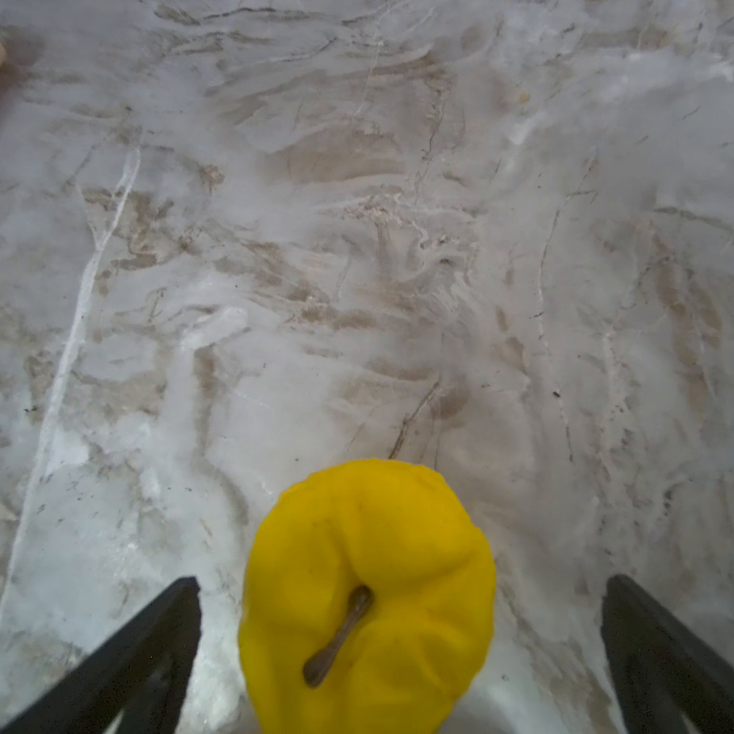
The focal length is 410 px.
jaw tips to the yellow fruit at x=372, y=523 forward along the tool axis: 0.006 meters
